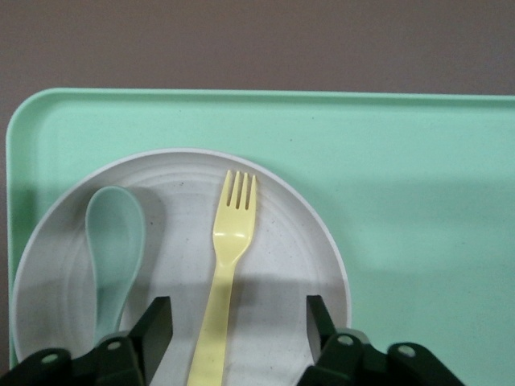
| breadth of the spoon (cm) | 2.9 |
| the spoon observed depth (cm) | 19.3 |
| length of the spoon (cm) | 7.6 |
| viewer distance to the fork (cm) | 19.4 |
